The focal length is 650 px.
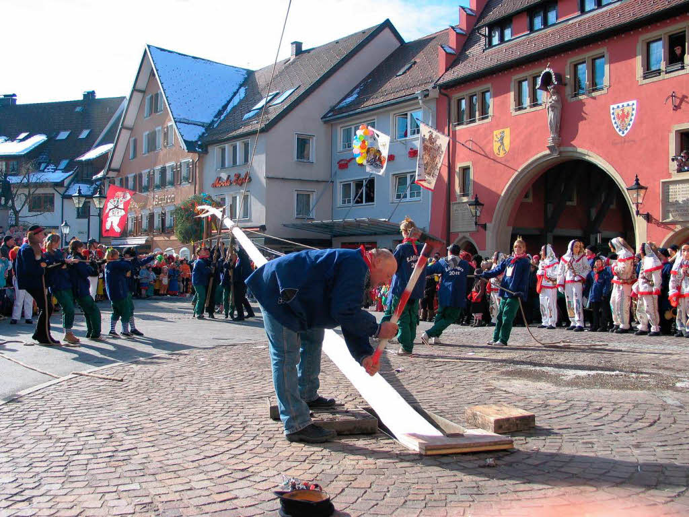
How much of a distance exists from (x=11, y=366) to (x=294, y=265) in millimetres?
5624

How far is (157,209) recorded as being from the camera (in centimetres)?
4662

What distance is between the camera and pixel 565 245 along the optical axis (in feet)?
98.3

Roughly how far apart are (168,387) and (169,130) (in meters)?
40.0

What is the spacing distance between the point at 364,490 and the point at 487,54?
2544cm

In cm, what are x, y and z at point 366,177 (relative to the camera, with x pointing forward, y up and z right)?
(3422, 424, 114)

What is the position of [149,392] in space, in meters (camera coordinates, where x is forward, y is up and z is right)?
(7.04, -1.44, -2.10)

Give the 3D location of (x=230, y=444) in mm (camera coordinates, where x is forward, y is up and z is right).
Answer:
(4969, -1413, -866)

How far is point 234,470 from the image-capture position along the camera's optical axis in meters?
4.37

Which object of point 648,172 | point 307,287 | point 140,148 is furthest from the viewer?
point 140,148

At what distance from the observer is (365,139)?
25391 mm

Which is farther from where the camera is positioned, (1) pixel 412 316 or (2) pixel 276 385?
(1) pixel 412 316

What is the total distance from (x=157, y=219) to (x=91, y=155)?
1576 centimetres

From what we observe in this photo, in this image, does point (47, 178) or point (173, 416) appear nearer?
point (173, 416)

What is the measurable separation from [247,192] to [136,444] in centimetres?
3267

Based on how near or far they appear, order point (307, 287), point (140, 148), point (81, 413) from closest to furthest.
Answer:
1. point (307, 287)
2. point (81, 413)
3. point (140, 148)

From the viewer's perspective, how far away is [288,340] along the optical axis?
5168 mm

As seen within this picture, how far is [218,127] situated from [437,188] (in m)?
18.2

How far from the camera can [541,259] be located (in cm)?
1608

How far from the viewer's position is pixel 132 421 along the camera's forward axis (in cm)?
568

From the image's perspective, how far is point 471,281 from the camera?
17.2 m

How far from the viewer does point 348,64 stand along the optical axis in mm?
37031

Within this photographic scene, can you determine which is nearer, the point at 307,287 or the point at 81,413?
the point at 307,287
